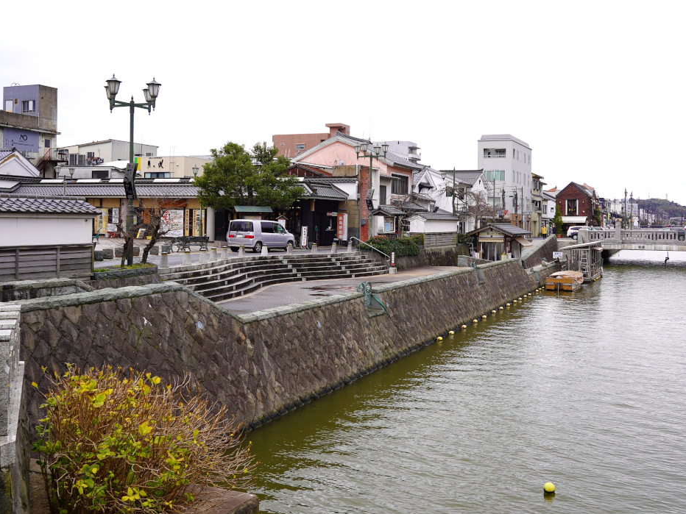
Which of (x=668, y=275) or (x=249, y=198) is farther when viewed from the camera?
(x=668, y=275)

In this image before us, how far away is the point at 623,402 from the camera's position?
17.8 meters

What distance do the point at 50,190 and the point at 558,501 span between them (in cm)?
3942

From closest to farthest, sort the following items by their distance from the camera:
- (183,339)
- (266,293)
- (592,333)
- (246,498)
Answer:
(246,498), (183,339), (266,293), (592,333)

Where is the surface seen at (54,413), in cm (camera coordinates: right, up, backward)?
(-328, -177, -746)

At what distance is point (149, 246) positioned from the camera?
2111 centimetres

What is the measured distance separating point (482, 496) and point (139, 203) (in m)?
36.6

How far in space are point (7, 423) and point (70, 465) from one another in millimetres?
1450

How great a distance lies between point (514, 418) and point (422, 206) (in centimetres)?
3728

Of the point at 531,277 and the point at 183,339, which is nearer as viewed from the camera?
the point at 183,339

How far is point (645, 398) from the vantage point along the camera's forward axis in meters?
18.2

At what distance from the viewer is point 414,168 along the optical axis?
5743 centimetres

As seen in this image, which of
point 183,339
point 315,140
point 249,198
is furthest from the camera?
point 315,140

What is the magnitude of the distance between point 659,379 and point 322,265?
55.5 ft

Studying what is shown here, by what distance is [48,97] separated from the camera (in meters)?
60.2

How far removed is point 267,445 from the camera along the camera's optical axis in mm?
14061

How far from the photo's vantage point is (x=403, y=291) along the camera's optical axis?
25895 millimetres

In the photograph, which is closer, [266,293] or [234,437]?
[234,437]

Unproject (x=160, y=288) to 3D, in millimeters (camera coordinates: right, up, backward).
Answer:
(-3849, -651, -13597)

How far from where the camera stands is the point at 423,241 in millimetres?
43727

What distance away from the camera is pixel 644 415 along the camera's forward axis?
54.5 feet

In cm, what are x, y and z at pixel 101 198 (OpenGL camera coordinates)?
(-1669, 412, -4405)

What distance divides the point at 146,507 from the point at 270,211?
32.1 meters
